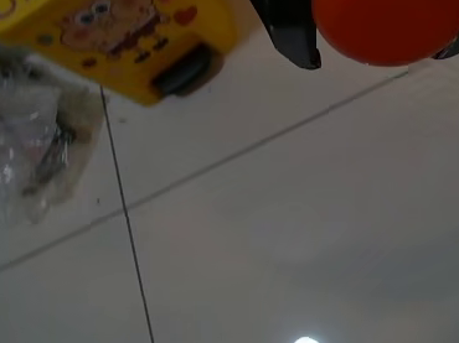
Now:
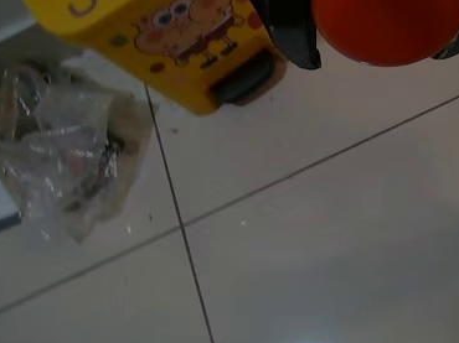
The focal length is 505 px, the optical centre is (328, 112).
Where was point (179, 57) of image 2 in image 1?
[110, 53]
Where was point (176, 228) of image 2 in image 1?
[120, 210]
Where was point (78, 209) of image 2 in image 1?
[34, 194]
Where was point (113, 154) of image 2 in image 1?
[65, 142]
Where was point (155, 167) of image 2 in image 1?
[106, 155]
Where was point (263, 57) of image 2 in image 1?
[200, 52]
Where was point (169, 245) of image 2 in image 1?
[113, 227]
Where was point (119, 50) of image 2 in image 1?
[48, 47]
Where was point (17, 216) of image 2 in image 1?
out of view
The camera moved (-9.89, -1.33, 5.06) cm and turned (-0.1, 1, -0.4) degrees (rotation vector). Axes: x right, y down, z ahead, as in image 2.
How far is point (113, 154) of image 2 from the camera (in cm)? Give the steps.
Match in image 1: (65, 142)
Lens distortion: small
Without the rotation = (65, 142) rotated by (0.1, -1, 0.4) degrees = (54, 140)
Parallax in x = 54 - 113 = -59 px
Pixels from centre = 54 - 328 = -274 px
Depth = (focal length * move right - pixels from centre * move ahead) / parallax = (505 * (-9.89) - (-274) * 5.06) / (-59) = (-4994.45 - (-1386.44)) / (-59) = -3608.01 / (-59) = 61.2 cm
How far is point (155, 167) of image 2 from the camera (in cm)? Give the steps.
Match in image 1: (106, 155)
Lens distortion: small
Without the rotation = (106, 155) rotated by (0.1, -1, 0.4) degrees = (95, 153)
Parallax in x = 95 - 155 = -60 px
Pixels from centre = 95 - 328 = -233 px
Depth = (focal length * move right - pixels from centre * move ahead) / parallax = (505 * (-9.89) - (-233) * 5.06) / (-60) = (-4994.45 - (-1178.98)) / (-60) = -3815.47 / (-60) = 63.6 cm
